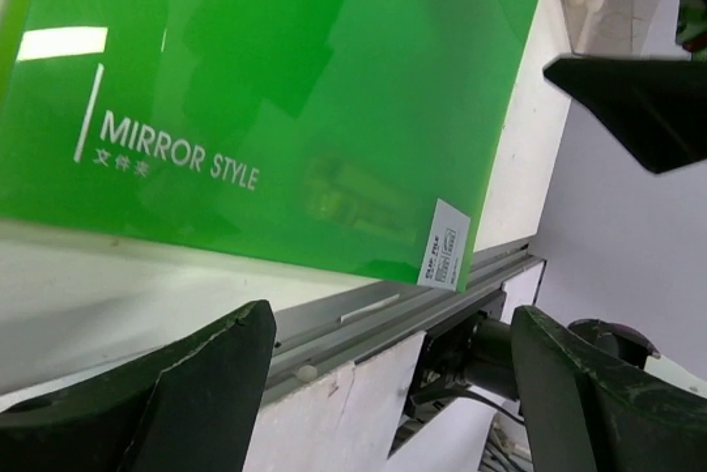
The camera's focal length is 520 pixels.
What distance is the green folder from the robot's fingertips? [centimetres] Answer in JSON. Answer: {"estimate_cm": 8.0}
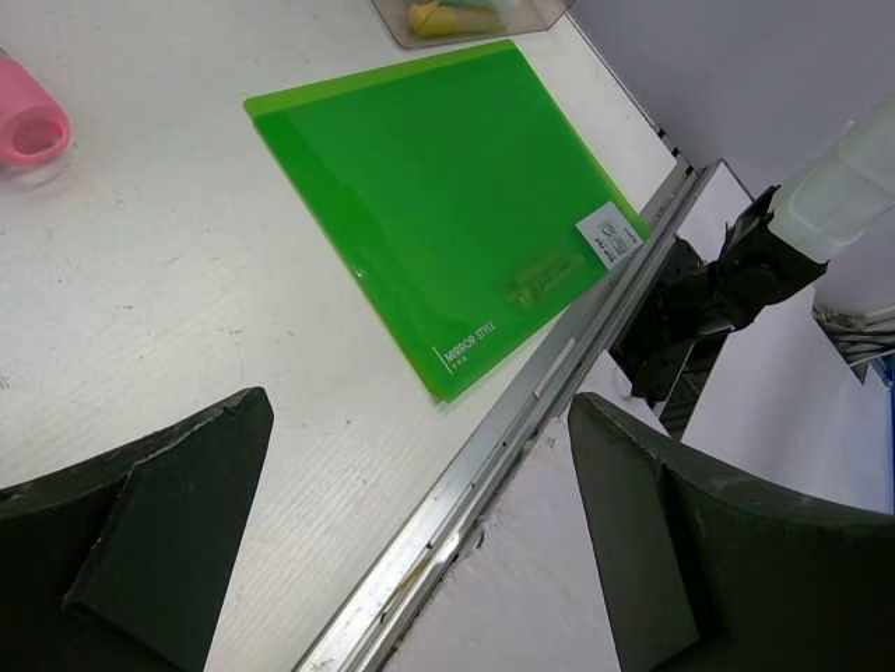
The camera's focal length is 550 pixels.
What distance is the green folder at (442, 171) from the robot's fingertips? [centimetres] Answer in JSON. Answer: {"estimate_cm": 33.4}
